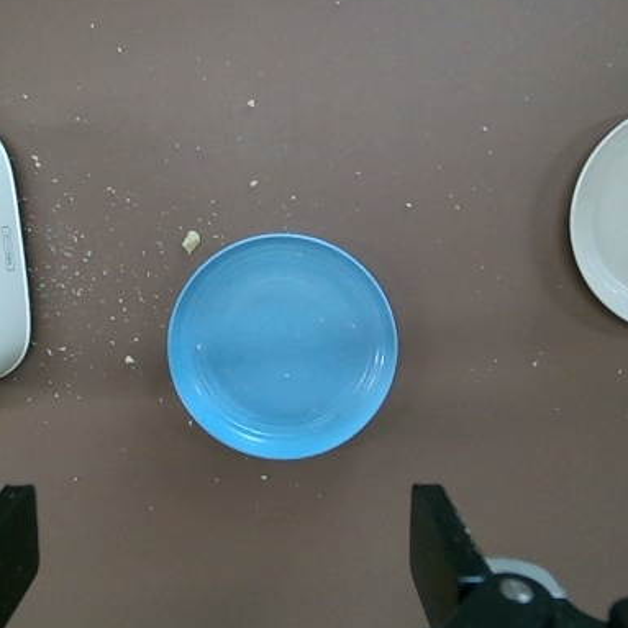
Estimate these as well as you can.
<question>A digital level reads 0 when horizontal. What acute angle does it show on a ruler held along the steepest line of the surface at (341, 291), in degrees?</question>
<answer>15</answer>
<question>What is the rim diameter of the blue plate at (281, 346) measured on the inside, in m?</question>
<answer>0.184</answer>
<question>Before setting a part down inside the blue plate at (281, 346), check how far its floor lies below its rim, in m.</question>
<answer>0.016</answer>
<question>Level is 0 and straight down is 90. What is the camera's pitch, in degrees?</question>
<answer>80</answer>
